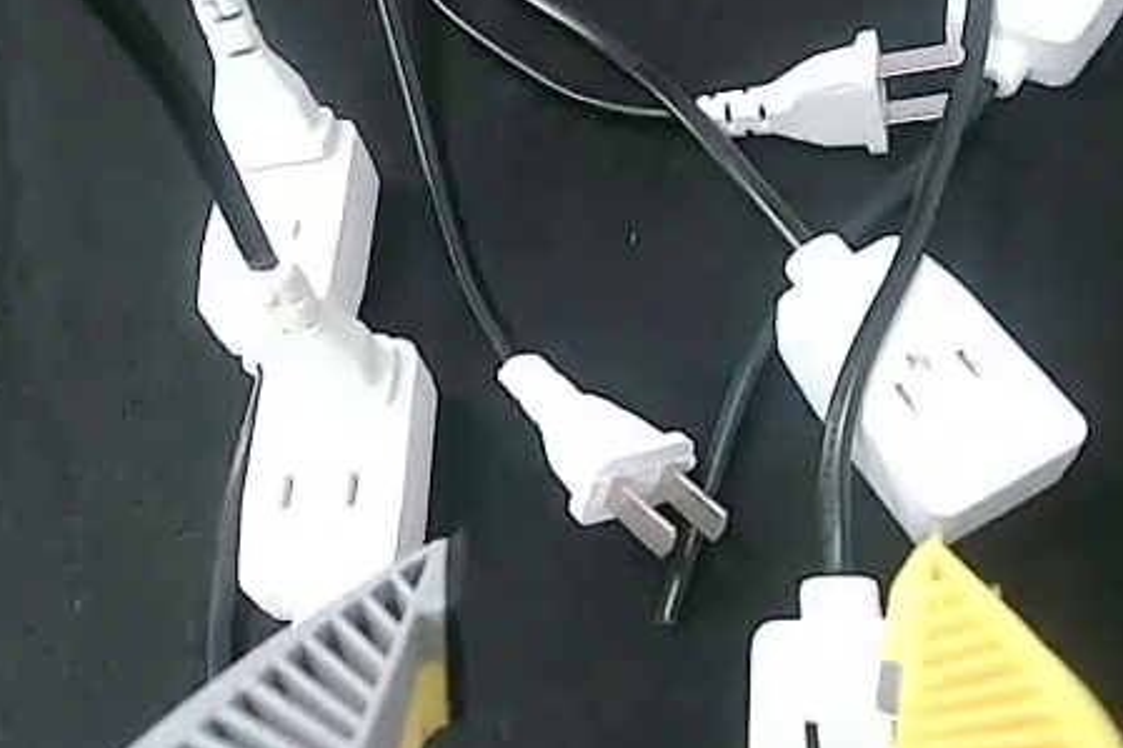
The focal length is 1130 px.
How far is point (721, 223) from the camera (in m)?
0.232
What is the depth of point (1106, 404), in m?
0.199
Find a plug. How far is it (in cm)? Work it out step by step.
Location: (624, 469)
Endpoints: (574, 518), (632, 413)
Size in pixels = sqrt((632 - 574)**2 + (518 - 413)**2) = 120 px
True size ~ 2.1 cm
Depth = focal length * true size / size in pixels = 1130 * 2.1 / 120 = 19.8 cm
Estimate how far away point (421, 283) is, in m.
0.238
